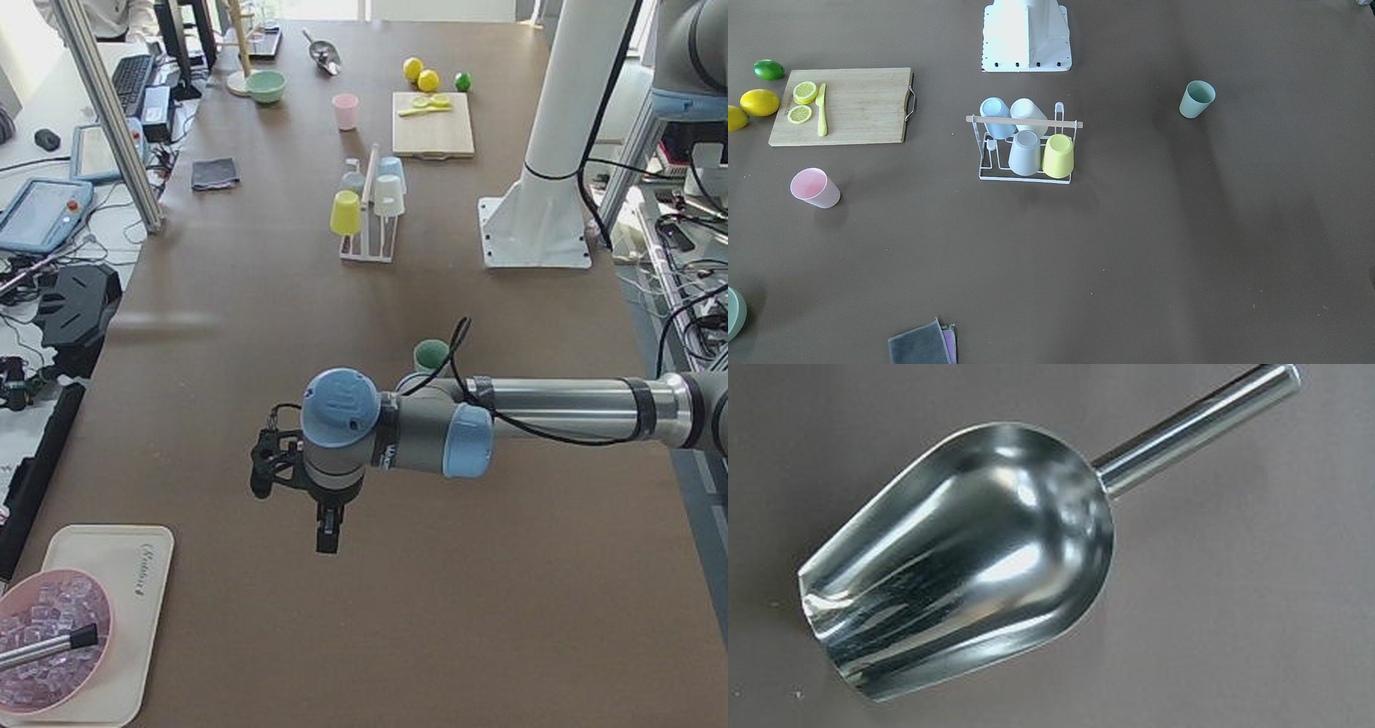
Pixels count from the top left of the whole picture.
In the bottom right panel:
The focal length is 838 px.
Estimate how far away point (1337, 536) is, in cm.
41.1
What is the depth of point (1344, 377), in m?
0.41
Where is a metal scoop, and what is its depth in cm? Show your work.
Location: (969, 567)
Endpoints: (985, 424), (1108, 567)
Span in pixels = sqrt((1108 - 985)^2 + (567 - 424)^2) = 189 px
Actual span ≈ 8.0 cm
Depth = focal length * actual span / span in pixels = 838 * 8.0 / 189 = 35.5 cm
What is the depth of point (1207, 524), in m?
0.41
